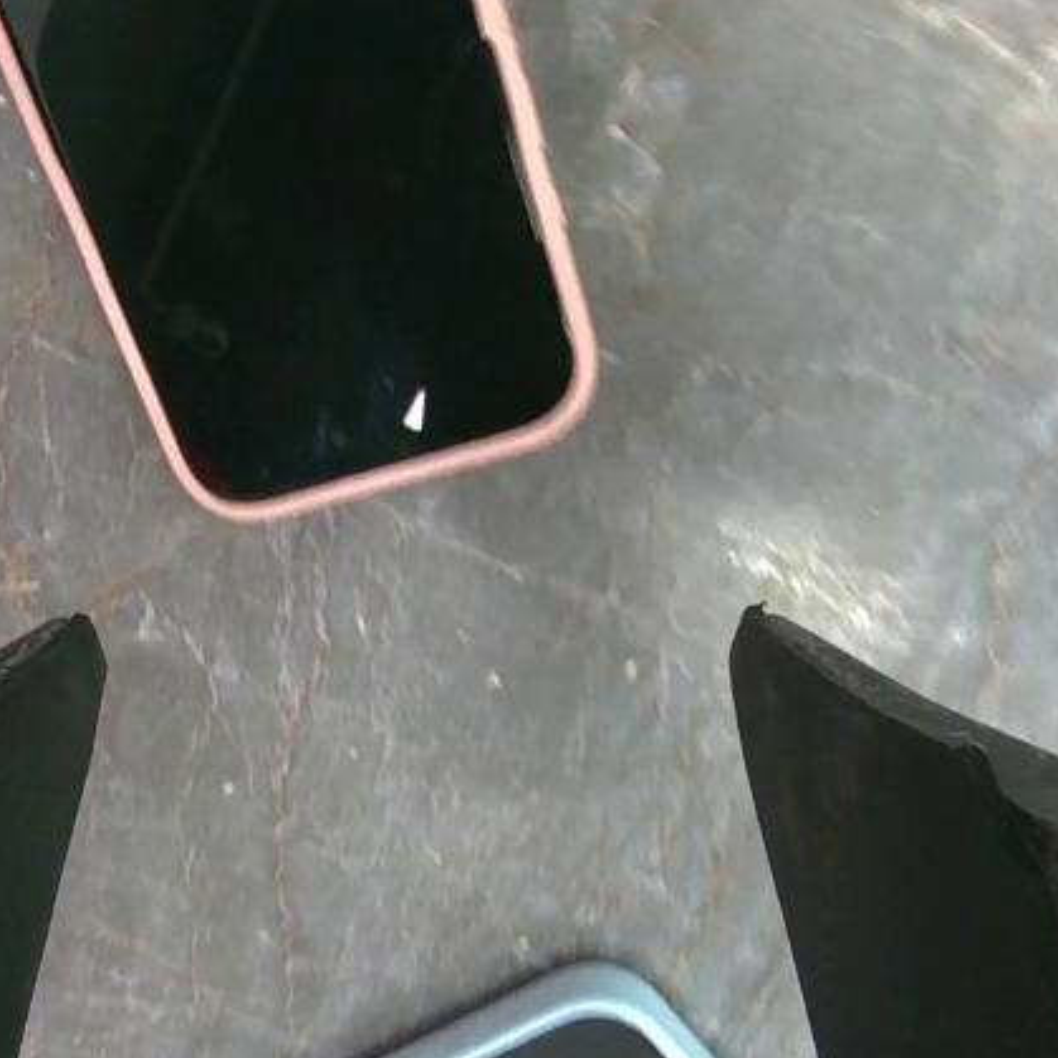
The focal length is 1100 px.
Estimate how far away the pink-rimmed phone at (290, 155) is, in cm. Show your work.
Physical size ≈ 7.7 cm
Edge pixels: (69, 224), (527, 82)
Size in the image = √((527 - 69)² + (224 - 82)²) = 480 px
Distance = focal length · physical size / size in the image = 1100 · 7.7 / 480 = 17.6 cm
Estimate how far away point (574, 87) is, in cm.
16.9
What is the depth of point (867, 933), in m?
0.106
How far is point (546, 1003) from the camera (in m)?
0.225
